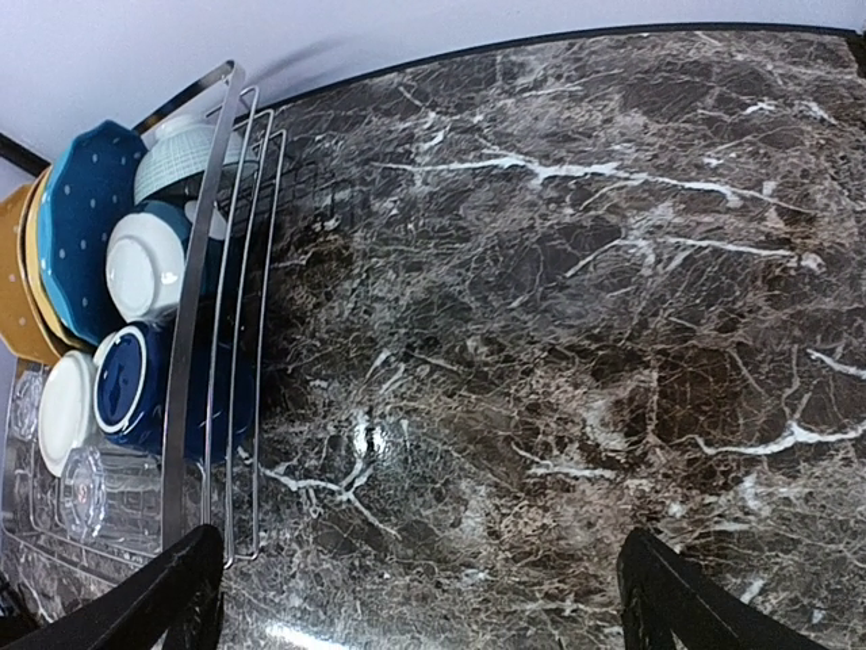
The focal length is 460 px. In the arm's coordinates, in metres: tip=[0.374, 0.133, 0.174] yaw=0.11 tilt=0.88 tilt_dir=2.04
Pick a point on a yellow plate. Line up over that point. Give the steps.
Yellow plate: pixel (22, 328)
Where the gripper would land: (541, 518)
Gap right in the picture ~ -0.414 m
Gap up in the picture ~ 0.127 m
Picture right, in the arm's axes = (cos(yaw), sin(yaw)) = (cos(0.11), sin(0.11)) = (0.994, 0.110)
Picture up, in the arm's axes = (-sin(yaw), cos(yaw)) = (-0.110, 0.994)
Move = gap right * picture right + gap up * picture up = -0.414 * (0.994, 0.110) + 0.127 * (-0.110, 0.994) = (-0.425, 0.081) m
Target = tip + move = (0.374, 0.133) + (-0.425, 0.081) = (-0.051, 0.214) m
Length of the move = sqrt((-0.425)**2 + 0.081**2) = 0.433 m
Lined up before moving (within 0.02 m)? 0.433 >= 0.02, so no
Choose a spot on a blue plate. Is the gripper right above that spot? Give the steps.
Blue plate: pixel (88, 190)
Where the gripper would land: (541, 518)
Gap right in the picture ~ -0.275 m
Gap up in the picture ~ 0.209 m
Picture right, in the arm's axes = (cos(yaw), sin(yaw)) = (cos(0.11), sin(0.11)) = (0.994, 0.110)
Picture up, in the arm's axes = (-sin(yaw), cos(yaw)) = (-0.110, 0.994)
Move = gap right * picture right + gap up * picture up = -0.275 * (0.994, 0.110) + 0.209 * (-0.110, 0.994) = (-0.296, 0.177) m
Target = tip + move = (0.374, 0.133) + (-0.296, 0.177) = (0.078, 0.310) m
Length of the move = sqrt((-0.296)**2 + 0.177**2) = 0.345 m
Lined up (within 0.02 m)? 0.345 >= 0.02, so no
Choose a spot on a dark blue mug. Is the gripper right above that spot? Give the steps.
Dark blue mug: pixel (130, 386)
Where the gripper would land: (541, 518)
Gap right in the picture ~ -0.213 m
Gap up in the picture ~ 0.067 m
Picture right, in the arm's axes = (cos(yaw), sin(yaw)) = (cos(0.11), sin(0.11)) = (0.994, 0.110)
Picture up, in the arm's axes = (-sin(yaw), cos(yaw)) = (-0.110, 0.994)
Move = gap right * picture right + gap up * picture up = -0.213 * (0.994, 0.110) + 0.067 * (-0.110, 0.994) = (-0.219, 0.043) m
Target = tip + move = (0.374, 0.133) + (-0.219, 0.043) = (0.155, 0.176) m
Length of the move = sqrt((-0.219)**2 + 0.043**2) = 0.223 m
Lined up (within 0.02 m)? 0.223 >= 0.02, so no
